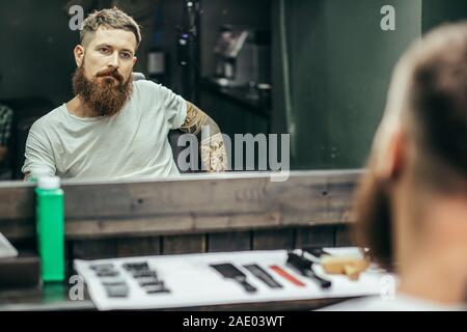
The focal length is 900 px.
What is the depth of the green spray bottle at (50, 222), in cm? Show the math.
Opposite edges: (49, 176), (52, 282)
Real size: about 27.2 cm
Size in the image = sqrt((52 - 49)^2 + (282 - 176)^2) = 106 px
Depth = focal length * real size / size in the image = 900 * 27.2 / 106 = 230.9 cm
